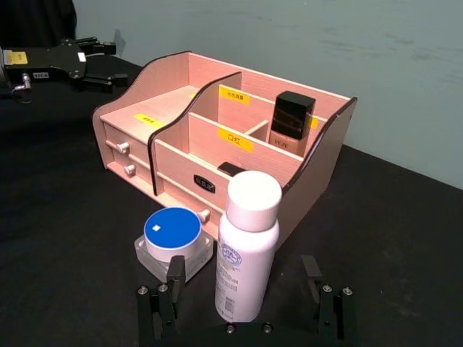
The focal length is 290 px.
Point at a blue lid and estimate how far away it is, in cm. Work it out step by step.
Position in the image: (172, 227)
Edges: (144, 227), (200, 227)
Size in pixels = 200 - 144 = 56 px
Real size: about 5.3 cm
Depth = focal length * real size / size in pixels = 290 * 5.3 / 56 = 27.4 cm
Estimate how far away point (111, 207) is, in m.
0.36
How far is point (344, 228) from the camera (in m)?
0.35
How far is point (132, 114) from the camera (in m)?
0.39
